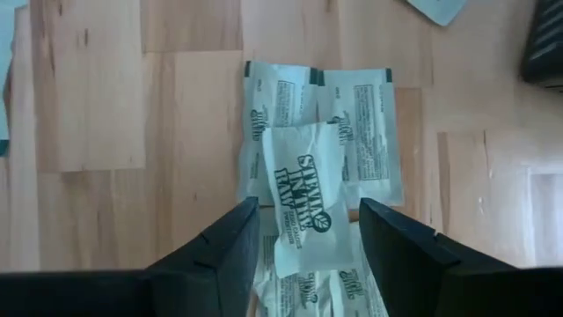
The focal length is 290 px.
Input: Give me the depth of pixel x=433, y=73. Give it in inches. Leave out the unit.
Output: 5.3
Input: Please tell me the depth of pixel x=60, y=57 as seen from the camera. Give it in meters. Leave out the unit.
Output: 0.120
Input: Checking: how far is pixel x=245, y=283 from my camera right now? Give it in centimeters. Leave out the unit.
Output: 8.4
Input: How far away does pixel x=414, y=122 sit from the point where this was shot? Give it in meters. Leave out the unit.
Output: 0.132
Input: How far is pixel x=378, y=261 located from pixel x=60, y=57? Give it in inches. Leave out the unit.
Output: 5.9
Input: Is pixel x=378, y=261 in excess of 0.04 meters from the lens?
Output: Yes
